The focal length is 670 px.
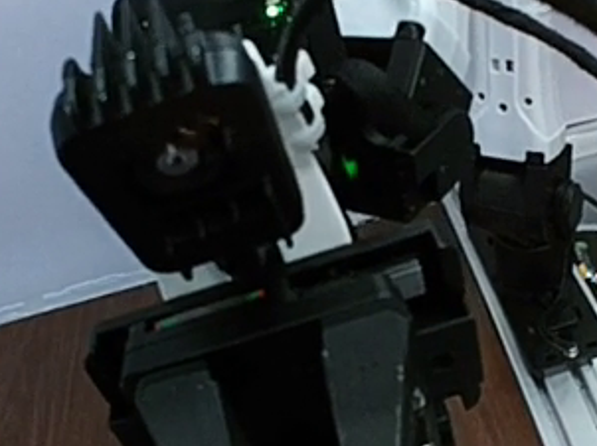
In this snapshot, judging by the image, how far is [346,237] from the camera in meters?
0.172

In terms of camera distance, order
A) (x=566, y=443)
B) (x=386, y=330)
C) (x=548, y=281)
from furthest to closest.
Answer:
(x=548, y=281) > (x=566, y=443) > (x=386, y=330)

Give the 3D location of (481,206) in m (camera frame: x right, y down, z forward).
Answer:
(0.131, -0.012, 0.464)

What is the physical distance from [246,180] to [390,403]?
0.179 ft

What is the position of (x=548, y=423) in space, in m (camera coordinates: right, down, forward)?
(0.180, 0.143, 0.440)

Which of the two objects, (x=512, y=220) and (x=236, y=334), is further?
(x=512, y=220)

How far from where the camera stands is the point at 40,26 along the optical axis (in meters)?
0.594

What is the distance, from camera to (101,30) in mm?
104

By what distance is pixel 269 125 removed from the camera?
4.25 inches

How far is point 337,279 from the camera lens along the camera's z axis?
0.540ft

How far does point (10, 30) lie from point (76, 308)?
1.013 feet

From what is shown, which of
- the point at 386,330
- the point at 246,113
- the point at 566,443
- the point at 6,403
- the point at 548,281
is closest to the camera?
the point at 246,113

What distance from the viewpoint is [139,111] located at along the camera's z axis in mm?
98

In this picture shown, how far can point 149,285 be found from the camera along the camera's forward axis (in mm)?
709

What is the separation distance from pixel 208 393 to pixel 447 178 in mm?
159

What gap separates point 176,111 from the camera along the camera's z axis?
100 mm

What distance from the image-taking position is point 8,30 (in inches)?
23.37

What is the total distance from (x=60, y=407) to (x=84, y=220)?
8.79 inches

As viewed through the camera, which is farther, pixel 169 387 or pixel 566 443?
pixel 566 443

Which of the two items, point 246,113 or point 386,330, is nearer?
point 246,113

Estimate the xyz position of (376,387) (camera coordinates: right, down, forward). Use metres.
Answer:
(0.016, 0.034, 0.134)

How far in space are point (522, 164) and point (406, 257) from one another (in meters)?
0.303

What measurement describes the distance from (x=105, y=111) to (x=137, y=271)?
0.678 metres
